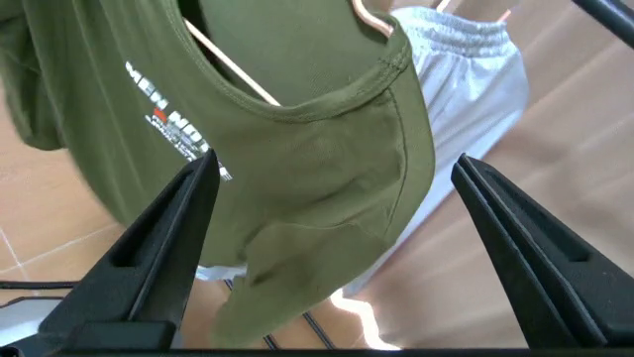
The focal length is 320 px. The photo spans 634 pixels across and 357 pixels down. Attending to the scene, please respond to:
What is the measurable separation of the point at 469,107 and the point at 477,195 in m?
0.380

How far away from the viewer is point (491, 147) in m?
0.641

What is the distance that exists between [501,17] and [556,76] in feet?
0.432

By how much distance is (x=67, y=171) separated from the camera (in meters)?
1.081

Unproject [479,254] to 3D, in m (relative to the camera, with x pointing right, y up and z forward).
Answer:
(0.402, -0.192, 0.789)

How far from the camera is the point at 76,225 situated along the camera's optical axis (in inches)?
39.60

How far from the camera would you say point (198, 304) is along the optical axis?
994 millimetres

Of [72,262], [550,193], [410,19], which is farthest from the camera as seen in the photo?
[72,262]

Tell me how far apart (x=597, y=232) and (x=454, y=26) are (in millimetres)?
515

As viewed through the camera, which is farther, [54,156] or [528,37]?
[54,156]

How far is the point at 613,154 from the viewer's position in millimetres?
533

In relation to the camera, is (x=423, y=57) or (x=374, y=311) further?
(x=374, y=311)

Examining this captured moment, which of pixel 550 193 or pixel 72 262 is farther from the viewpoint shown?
pixel 72 262

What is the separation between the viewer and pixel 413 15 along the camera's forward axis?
1.265 feet

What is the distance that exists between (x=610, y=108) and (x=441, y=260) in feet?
1.718

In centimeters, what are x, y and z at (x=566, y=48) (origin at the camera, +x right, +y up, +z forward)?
(38.7, 19.8, 49.8)

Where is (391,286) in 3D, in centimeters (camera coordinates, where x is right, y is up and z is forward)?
(25.5, -36.9, 108.4)

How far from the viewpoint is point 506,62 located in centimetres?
44.5

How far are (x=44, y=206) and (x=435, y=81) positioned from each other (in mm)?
1180

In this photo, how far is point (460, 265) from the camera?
0.849 m

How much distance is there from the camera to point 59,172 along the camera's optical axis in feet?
3.509

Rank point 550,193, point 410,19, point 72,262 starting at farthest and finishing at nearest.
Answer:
point 72,262, point 550,193, point 410,19

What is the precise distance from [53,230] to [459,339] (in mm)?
1281
